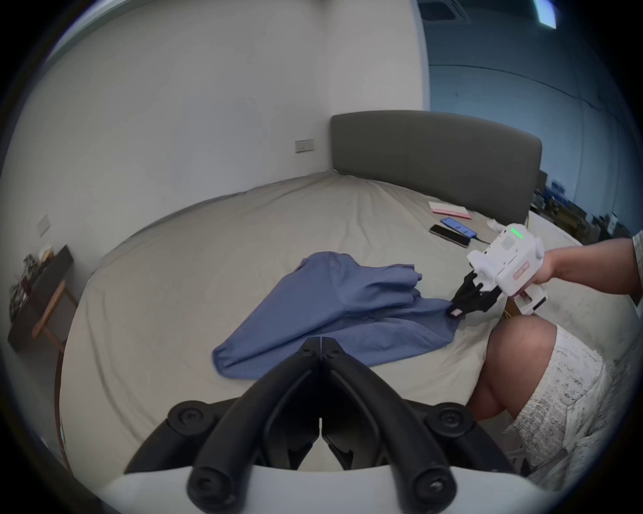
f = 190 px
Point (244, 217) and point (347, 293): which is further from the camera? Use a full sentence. Ranking point (244, 217) and point (347, 293) by depth, the farther comes out as point (244, 217).
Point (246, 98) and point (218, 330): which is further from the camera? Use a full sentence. Ranking point (246, 98) and point (218, 330) by depth, the farther comes out as point (246, 98).
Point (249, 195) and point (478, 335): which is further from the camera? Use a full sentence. Ranking point (249, 195) and point (478, 335) by depth, the farther comes out as point (249, 195).
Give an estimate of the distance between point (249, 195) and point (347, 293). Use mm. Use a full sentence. In the real scene, point (249, 195) and point (347, 293) are separated by 1032 mm, point to point.
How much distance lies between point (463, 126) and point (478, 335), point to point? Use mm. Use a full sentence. A string stretched from point (463, 126) to point (478, 335) would measure 935 mm.
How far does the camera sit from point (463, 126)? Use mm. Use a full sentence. The camera is separated from point (463, 126) by 602 mm.
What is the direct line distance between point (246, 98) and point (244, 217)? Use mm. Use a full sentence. The distance of point (246, 98) from point (244, 217) is about 895 mm.
